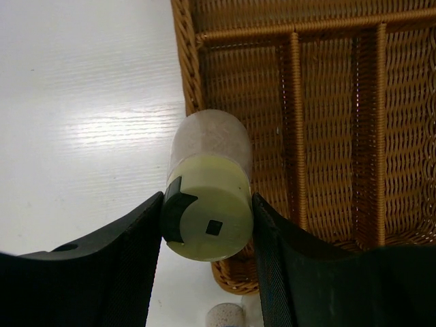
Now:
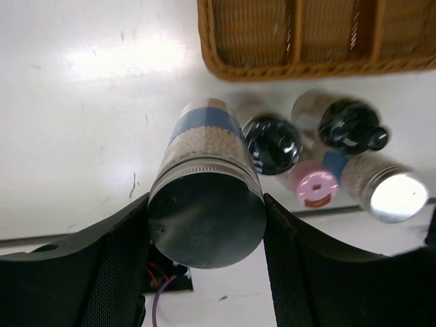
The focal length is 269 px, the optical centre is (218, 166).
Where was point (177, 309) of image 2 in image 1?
out of view
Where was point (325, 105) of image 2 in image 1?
hidden
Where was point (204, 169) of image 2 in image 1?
moved
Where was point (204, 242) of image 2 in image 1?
moved
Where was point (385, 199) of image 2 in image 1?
out of view
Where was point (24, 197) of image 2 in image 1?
out of view
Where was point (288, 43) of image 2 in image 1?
hidden
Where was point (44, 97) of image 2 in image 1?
hidden
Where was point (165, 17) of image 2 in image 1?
hidden
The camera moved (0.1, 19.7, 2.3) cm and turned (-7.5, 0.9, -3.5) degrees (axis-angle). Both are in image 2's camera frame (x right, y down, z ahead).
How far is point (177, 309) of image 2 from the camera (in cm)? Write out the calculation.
In image 1: out of view, so can't triangulate
Depth ≈ 48.4 cm
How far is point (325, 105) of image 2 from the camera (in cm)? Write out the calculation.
In image 1: hidden, so can't triangulate
Depth ≈ 29.0 cm
